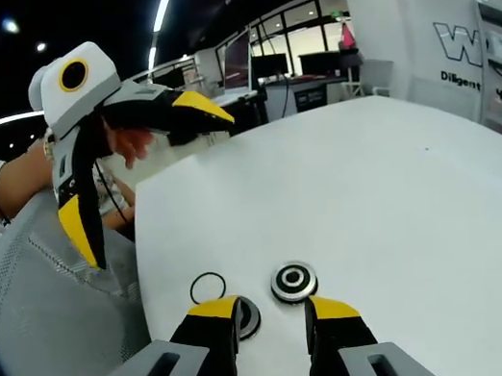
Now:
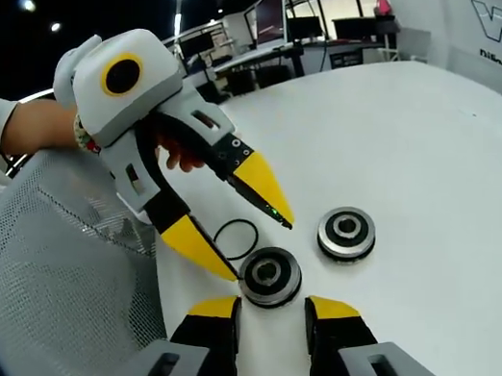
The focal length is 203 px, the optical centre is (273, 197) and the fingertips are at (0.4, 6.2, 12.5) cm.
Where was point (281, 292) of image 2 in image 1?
[245, 328]
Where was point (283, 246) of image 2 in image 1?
[245, 294]
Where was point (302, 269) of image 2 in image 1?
[262, 311]
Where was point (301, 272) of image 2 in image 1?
[260, 314]
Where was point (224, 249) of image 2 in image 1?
[197, 298]
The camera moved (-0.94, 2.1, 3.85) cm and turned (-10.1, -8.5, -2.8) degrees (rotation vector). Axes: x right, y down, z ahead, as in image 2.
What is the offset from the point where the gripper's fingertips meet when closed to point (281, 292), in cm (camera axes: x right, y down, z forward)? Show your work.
In image 1: (245, 328)
Lens distortion: too large to triangulate
Depth ≈ 11.7 cm
Right of the camera ≈ 0.5 cm
Down from the camera ≈ 5.9 cm
Offset = (right, down, depth) - fingertips = (0.5, 5.9, 11.7) - (0.4, 6.2, 12.5) = (0.1, -0.3, -0.8) cm
Between the fingers? yes
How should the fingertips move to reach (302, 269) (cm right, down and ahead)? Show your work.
In image 1: (262, 311)
Lens distortion: too large to triangulate
Depth ≈ 14.2 cm
Right of the camera ≈ 2.1 cm
Down from the camera ≈ 5.3 cm
Offset = (right, down, depth) - fingertips = (2.1, 5.3, 14.2) - (0.4, 6.2, 12.5) = (1.7, -0.9, 1.7) cm
Between the fingers? no
